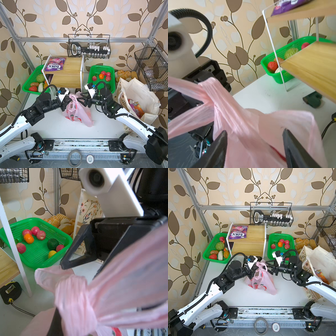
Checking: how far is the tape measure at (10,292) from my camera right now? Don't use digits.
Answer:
thirty centimetres
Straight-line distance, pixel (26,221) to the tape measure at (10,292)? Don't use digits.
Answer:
forty-three centimetres
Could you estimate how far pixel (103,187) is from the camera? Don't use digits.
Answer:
eleven centimetres
